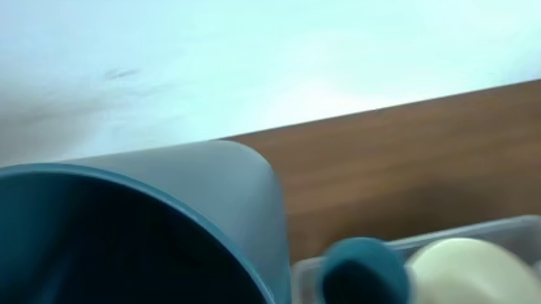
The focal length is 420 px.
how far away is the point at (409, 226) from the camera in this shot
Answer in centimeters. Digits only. 58.4
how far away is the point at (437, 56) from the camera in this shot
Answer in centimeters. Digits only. 62.1
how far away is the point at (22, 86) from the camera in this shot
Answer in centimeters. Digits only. 50.5
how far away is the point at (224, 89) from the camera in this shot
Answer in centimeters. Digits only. 58.3
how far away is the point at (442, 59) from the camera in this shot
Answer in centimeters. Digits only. 62.7
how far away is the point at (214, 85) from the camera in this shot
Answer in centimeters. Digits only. 57.1
